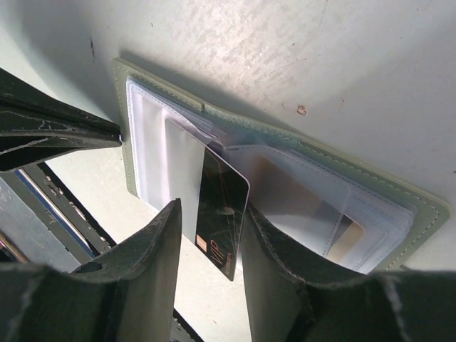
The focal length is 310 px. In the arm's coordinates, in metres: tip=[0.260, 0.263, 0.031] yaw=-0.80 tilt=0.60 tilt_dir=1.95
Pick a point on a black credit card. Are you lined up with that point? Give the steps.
Black credit card: pixel (222, 220)
Where the gripper would land if lowered straight down: (214, 200)
Offset right in the picture ~ 0.006 m
Offset up in the picture ~ -0.009 m
Picture right, in the arm's axes = (cos(yaw), sin(yaw)) = (cos(-0.80), sin(-0.80)) = (0.697, -0.717)
Picture up, in the arm's axes = (-sin(yaw), cos(yaw)) = (0.717, 0.697)
Move = offset right * picture right + offset up * picture up = 0.006 * (0.697, -0.717) + (-0.009) * (0.717, 0.697) = (-0.002, -0.011) m
Target = tip + move = (0.260, 0.263) + (-0.002, -0.011) = (0.258, 0.252) m
Length of the move = sqrt((-0.002)**2 + (-0.011)**2) = 0.011 m
Lined up (within 0.02 m)? 0.011 < 0.02, so yes
